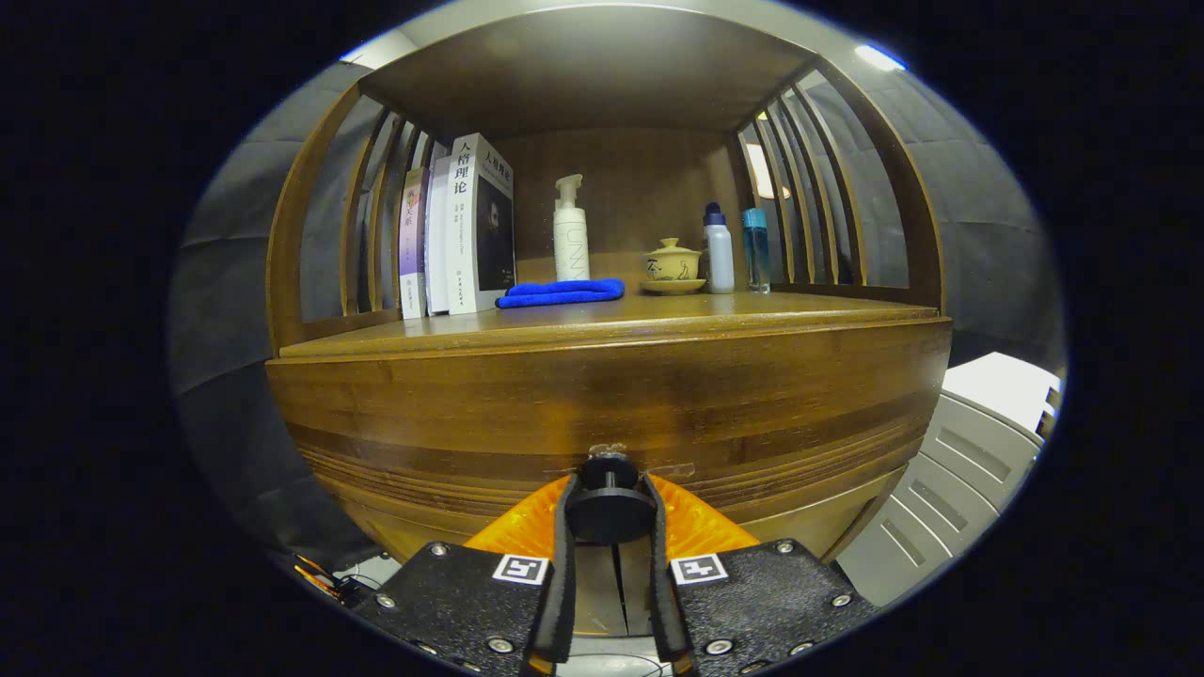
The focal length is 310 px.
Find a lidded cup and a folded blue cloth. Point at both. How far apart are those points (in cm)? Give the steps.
Lidded cup: pixel (673, 263), depth ≈ 35.7 cm
Folded blue cloth: pixel (561, 292), depth ≈ 33.6 cm
Offset in the image plane ≈ 14.0 cm
Depth offset = 35.7 - 33.6 = 2.1 cm
Distance = √(offset in the image plane² + depth offset²) = √(14.0² + 2.1²) = 14.2 cm
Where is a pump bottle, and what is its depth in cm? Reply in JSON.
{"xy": [570, 230], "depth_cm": 35.6}
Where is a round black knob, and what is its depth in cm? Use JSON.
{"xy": [610, 512], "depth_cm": 10.7}
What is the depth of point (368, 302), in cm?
26.8
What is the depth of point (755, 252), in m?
0.378
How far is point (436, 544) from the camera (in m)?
0.065
